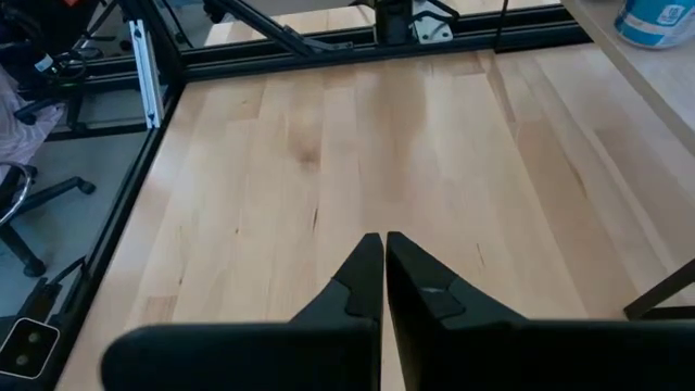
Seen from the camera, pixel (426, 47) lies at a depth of 21.4 in.
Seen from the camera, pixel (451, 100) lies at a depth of 19.0 in.
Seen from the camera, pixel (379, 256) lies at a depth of 3.4 in.
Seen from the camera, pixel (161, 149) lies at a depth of 19.3 in.
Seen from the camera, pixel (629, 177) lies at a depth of 14.8 in.
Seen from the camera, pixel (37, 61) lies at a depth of 22.7 in.
